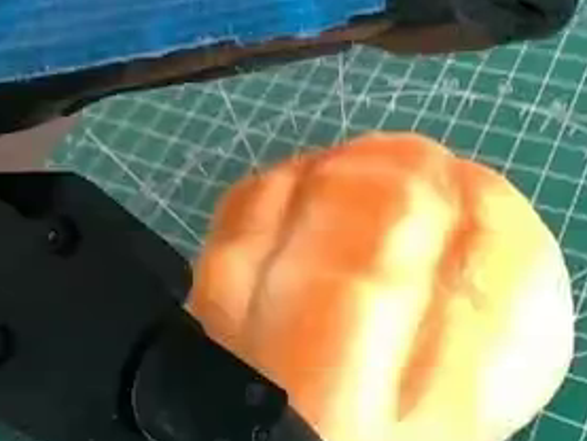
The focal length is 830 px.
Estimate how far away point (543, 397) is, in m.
0.158
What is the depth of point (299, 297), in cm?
15.0
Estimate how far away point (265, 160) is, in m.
0.231
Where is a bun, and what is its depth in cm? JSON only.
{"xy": [388, 297], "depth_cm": 14.8}
